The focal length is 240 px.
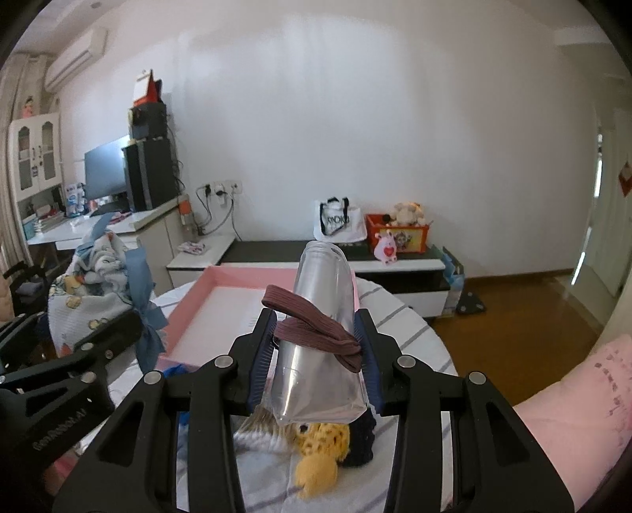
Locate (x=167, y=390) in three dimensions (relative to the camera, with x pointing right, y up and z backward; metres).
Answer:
(-0.050, -0.046, -0.063)

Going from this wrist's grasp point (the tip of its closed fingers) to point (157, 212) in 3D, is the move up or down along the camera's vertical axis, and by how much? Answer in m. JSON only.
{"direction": "up", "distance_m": 0.300}

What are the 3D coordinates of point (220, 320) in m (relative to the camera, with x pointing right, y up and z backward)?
(-0.174, -0.119, -0.424)

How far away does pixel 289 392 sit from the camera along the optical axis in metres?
0.09

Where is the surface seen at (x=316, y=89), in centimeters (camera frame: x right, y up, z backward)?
(2.2, 101.6, -123.1)

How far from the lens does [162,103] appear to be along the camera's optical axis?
1.13 m

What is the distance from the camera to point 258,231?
1.64 meters

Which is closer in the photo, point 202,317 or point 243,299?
point 202,317

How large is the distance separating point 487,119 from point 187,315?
2022 mm

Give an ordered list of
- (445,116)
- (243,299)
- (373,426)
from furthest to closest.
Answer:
(445,116), (243,299), (373,426)

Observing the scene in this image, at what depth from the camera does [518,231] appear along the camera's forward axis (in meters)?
1.58

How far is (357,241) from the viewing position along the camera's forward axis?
57.48 inches

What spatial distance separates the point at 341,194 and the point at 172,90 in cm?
142.7

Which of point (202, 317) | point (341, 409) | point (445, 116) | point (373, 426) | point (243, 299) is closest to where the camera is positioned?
point (341, 409)

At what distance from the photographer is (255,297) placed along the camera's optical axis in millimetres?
494

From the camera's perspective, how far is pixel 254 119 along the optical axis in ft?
4.32

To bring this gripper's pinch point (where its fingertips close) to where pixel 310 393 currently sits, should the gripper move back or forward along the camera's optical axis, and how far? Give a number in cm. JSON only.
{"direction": "back", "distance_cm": 4.0}

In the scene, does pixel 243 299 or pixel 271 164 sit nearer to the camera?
pixel 243 299

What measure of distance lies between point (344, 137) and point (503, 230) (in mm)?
1519

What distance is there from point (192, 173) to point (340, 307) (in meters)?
1.70

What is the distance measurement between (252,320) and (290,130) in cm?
128.2

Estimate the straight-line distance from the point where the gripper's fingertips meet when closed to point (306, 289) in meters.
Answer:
0.02

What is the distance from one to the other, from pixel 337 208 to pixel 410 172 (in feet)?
1.85

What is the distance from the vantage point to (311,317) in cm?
10.1

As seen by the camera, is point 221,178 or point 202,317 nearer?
point 202,317

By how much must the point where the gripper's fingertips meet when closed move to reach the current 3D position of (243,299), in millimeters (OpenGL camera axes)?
(-145, -52, -358)

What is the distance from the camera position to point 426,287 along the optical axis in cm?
136.5
